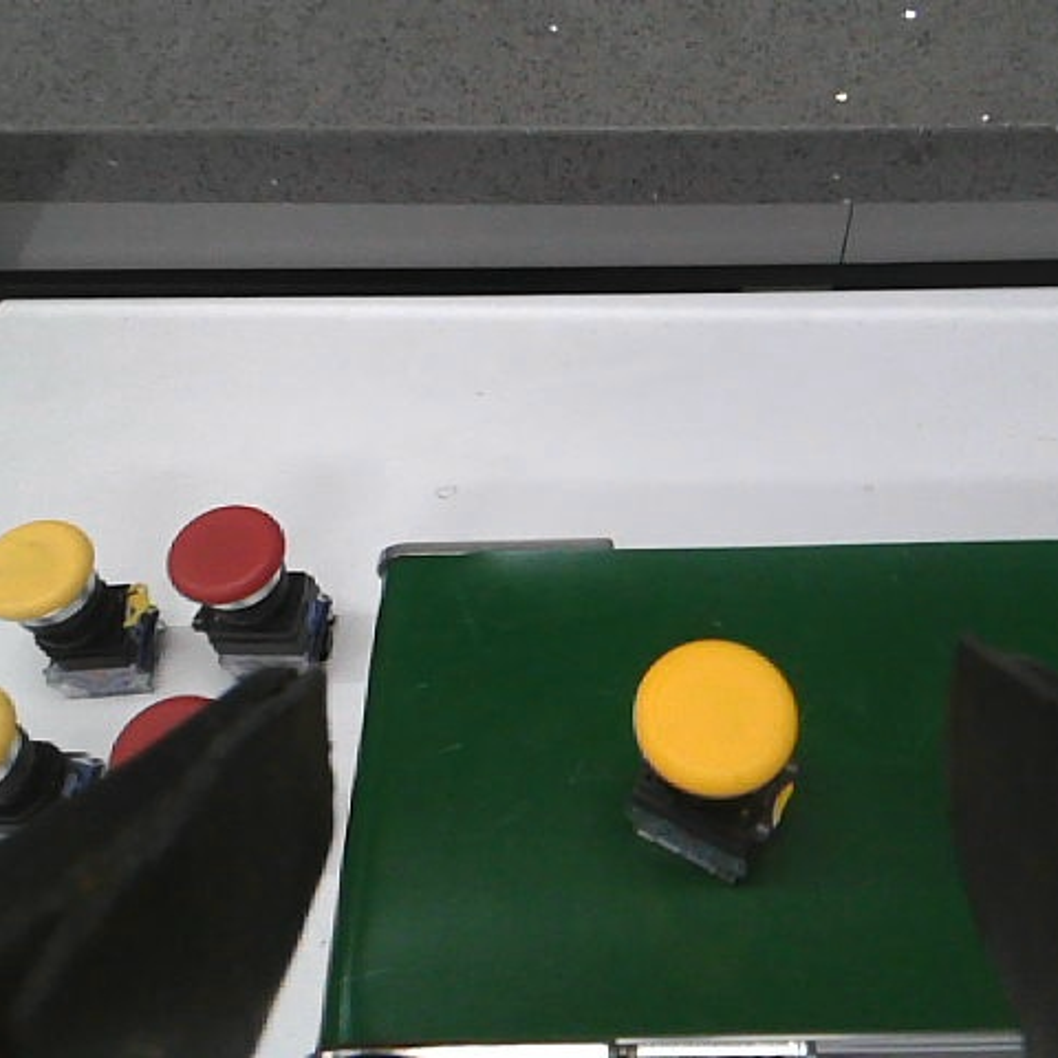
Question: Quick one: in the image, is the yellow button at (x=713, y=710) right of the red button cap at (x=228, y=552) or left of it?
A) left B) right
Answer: B

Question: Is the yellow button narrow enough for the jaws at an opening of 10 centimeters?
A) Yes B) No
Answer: A

